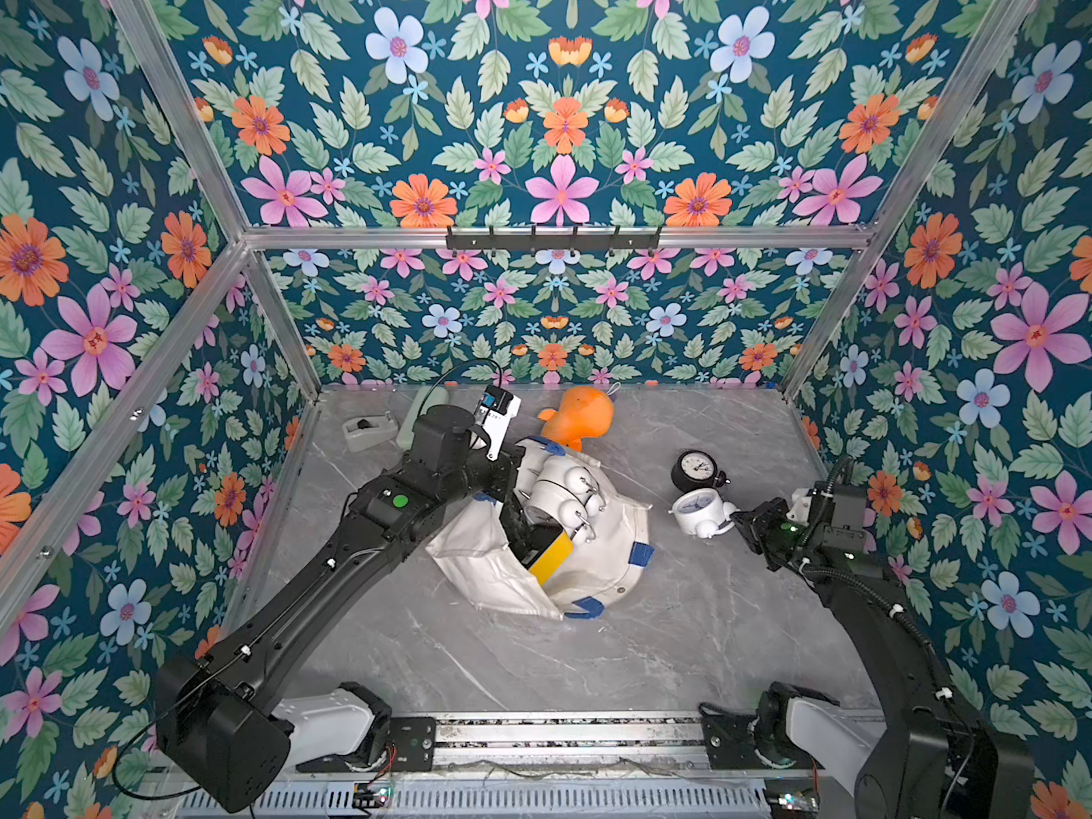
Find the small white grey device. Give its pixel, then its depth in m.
(357, 435), 1.092 m
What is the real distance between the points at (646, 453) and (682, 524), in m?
0.248
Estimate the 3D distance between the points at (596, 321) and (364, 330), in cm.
53.1
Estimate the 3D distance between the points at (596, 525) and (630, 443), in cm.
25.7
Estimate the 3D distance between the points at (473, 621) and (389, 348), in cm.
65.4
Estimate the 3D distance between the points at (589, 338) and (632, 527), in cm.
48.8
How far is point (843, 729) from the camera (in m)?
0.557
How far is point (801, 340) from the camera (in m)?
1.157
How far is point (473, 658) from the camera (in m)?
0.844
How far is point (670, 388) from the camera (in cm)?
125.7
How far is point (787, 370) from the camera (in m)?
1.232
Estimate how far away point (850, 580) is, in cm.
56.7
